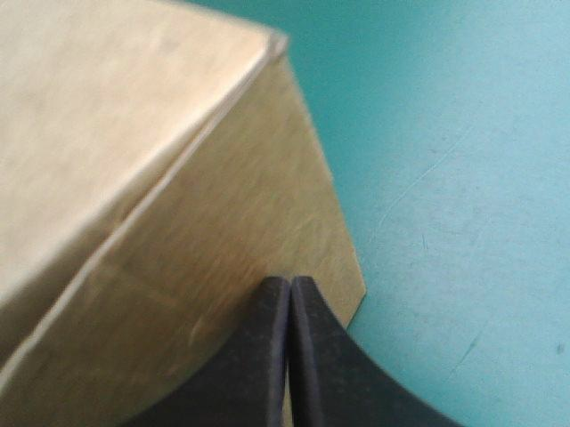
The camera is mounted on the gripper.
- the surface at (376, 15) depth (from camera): 29.8 centimetres
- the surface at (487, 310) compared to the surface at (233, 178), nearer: the surface at (233, 178)
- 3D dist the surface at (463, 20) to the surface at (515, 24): 3.0 centimetres
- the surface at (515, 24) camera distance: 27.0 centimetres
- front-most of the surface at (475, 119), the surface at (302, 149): the surface at (302, 149)
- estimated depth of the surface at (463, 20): 28.0 centimetres
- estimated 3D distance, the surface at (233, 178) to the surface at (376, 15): 24.6 centimetres
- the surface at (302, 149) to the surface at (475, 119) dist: 18.1 centimetres
